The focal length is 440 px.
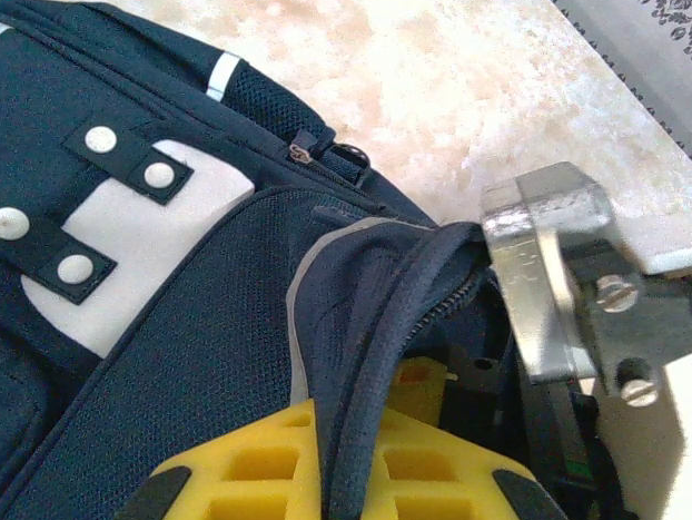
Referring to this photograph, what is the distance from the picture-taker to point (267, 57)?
1.180 ft

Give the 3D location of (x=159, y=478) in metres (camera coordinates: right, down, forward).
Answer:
(-0.027, 0.031, 0.061)

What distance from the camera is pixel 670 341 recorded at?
7.2cm

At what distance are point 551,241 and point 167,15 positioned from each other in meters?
0.370

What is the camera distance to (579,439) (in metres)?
0.109

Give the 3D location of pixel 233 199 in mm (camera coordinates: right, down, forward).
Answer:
(-59, -31, 228)

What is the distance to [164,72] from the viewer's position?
242 millimetres

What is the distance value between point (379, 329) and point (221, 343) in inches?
4.83

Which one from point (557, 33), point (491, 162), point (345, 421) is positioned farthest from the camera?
point (557, 33)

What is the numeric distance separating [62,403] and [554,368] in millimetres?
183

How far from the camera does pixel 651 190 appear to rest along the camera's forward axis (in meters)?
0.482

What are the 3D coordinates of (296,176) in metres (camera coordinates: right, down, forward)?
(-0.028, -0.047, 0.245)

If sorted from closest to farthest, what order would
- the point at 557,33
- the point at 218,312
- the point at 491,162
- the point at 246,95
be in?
the point at 218,312, the point at 246,95, the point at 491,162, the point at 557,33

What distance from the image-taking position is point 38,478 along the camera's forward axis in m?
0.149

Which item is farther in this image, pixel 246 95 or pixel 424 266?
pixel 246 95

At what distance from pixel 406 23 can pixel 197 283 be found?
36.7cm

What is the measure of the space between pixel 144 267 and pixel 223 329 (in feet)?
0.177

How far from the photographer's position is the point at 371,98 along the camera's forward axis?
384 millimetres

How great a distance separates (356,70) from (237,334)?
296 millimetres

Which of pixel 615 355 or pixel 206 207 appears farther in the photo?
pixel 206 207

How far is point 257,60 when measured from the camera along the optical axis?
0.355 metres

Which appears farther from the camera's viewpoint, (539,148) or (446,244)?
(539,148)

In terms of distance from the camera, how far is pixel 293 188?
8.80 inches
